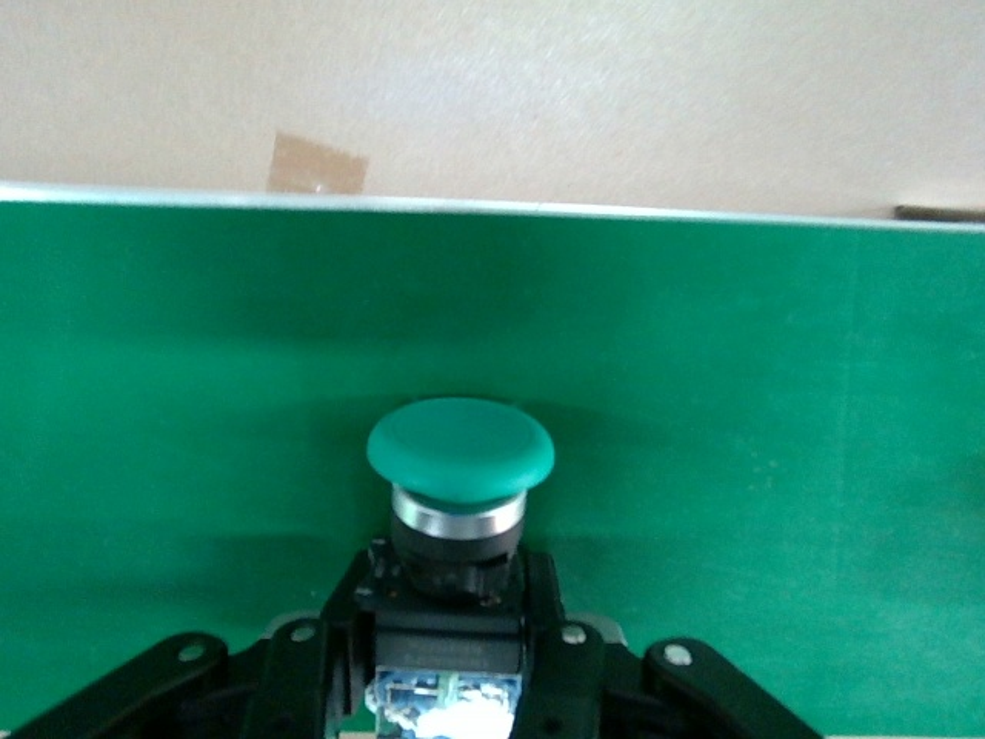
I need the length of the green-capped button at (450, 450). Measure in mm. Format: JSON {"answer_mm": 39}
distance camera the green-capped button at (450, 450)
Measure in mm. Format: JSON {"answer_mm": 123}
